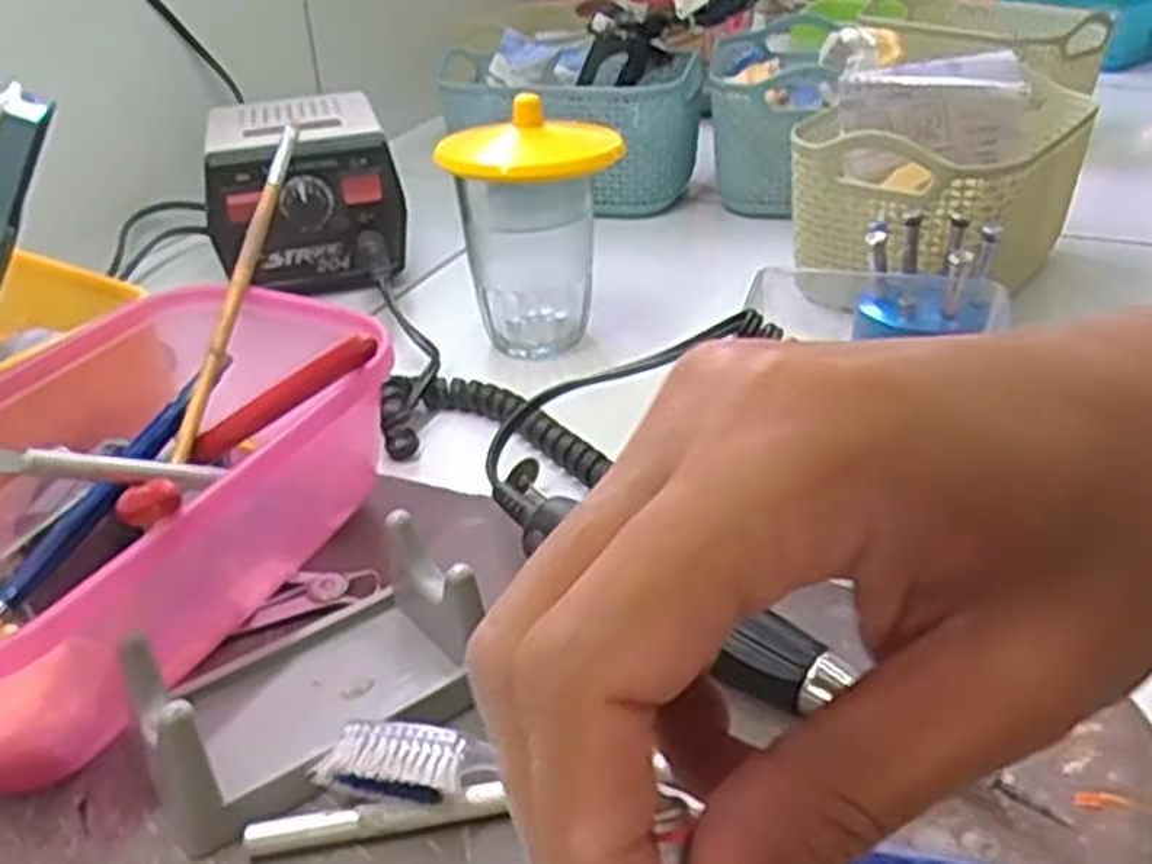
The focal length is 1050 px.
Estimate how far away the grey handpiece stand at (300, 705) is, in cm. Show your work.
Edge pixels: (146, 761), (482, 597)
Actual size: about 10.7 cm
Size in pixels = sqrt((482 - 146)^2 + (761 - 597)^2) = 374 px
Depth = focal length * actual size / size in pixels = 1050 * 10.7 / 374 = 30.0 cm
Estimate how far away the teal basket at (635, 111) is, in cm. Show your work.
Edge pixels: (445, 129), (699, 136)
Actual size: about 17.2 cm
Size in pixels = sqrt((699 - 445)^2 + (136 - 129)^2) = 254 px
Depth = focal length * actual size / size in pixels = 1050 * 17.2 / 254 = 71.1 cm
